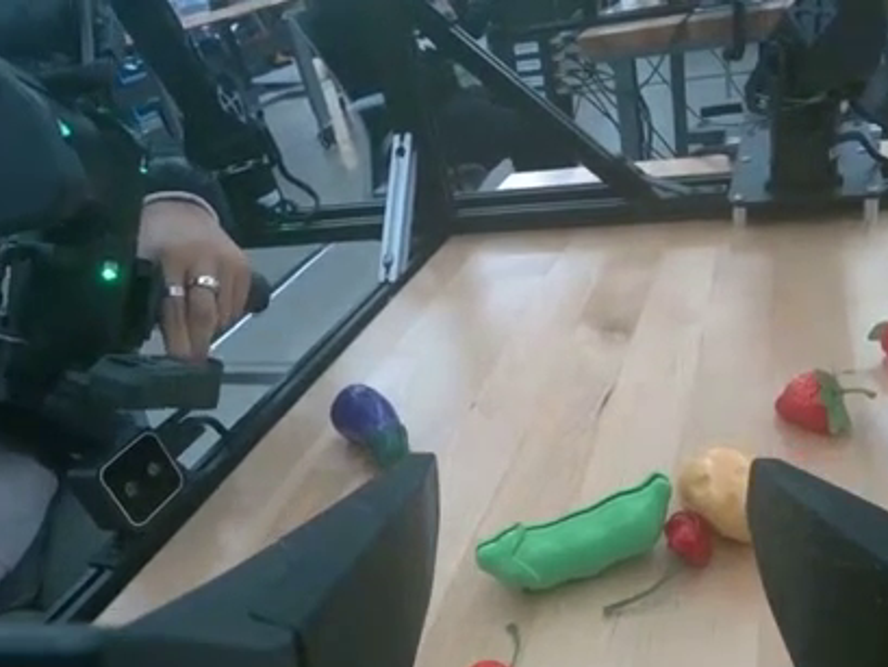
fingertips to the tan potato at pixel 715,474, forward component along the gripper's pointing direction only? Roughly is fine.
Something like 8in.

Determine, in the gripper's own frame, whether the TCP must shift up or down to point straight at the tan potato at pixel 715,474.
You'd move down.

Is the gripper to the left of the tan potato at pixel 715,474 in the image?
Yes.

